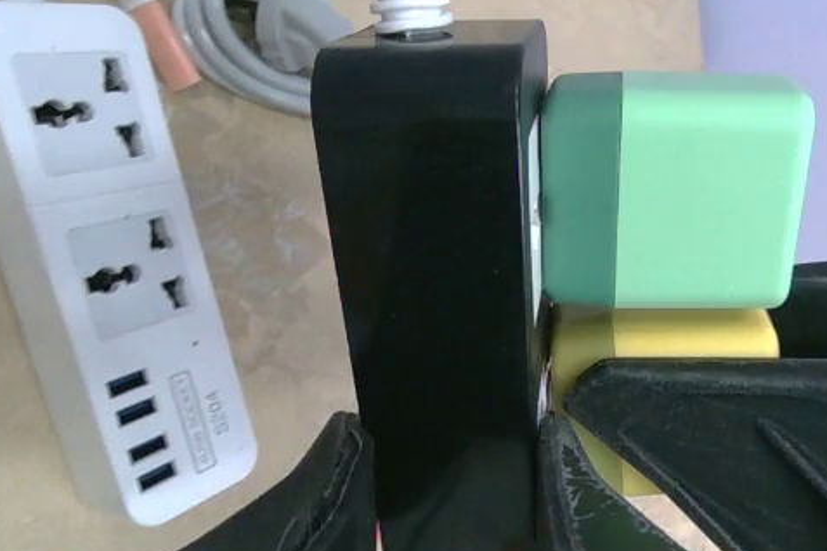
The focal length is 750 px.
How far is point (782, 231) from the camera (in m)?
0.127
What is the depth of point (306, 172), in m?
0.326
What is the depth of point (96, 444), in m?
0.225
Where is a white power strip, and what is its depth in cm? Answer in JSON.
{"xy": [51, 94], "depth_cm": 21.1}
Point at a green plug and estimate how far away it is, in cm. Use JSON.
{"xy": [673, 149], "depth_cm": 12.2}
